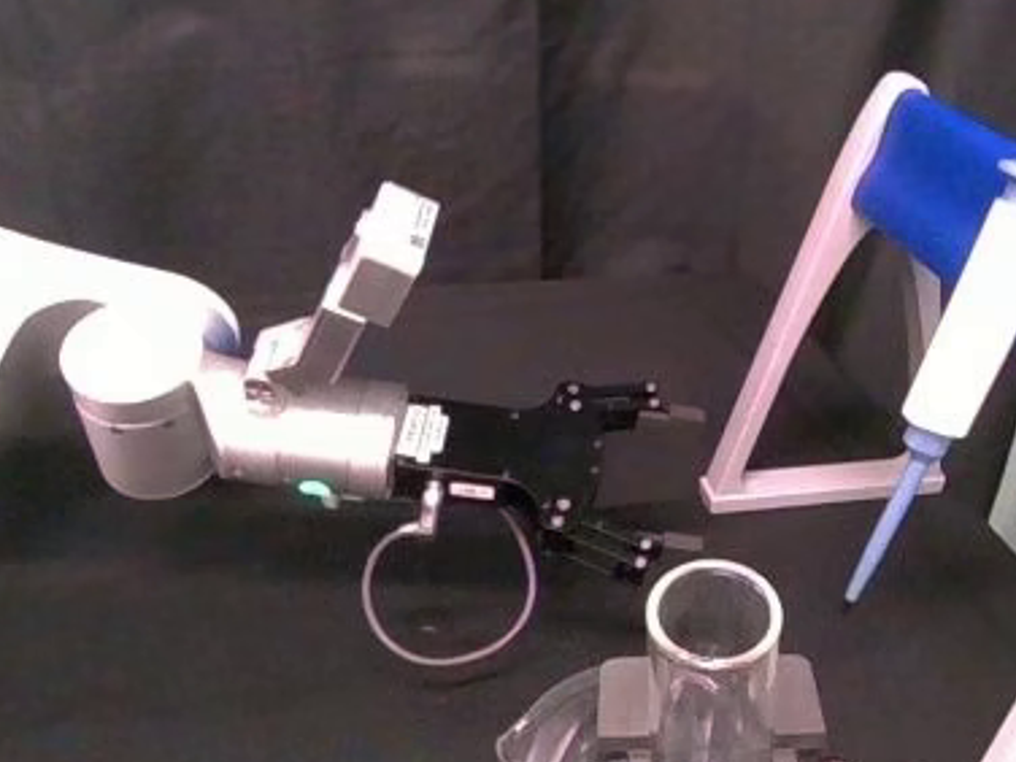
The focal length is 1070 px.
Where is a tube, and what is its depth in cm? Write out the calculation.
Pixel: (695, 760)
Opposite edges: (655, 733), (771, 733)
Apparent span = 771 - 655 = 116 px
Physical span: about 1.5 cm
Depth = focal length * physical span / apparent span = 1070 * 1.5 / 116 = 13.8 cm
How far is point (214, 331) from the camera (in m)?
0.52
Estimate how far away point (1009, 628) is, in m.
0.60
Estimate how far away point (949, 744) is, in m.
0.53
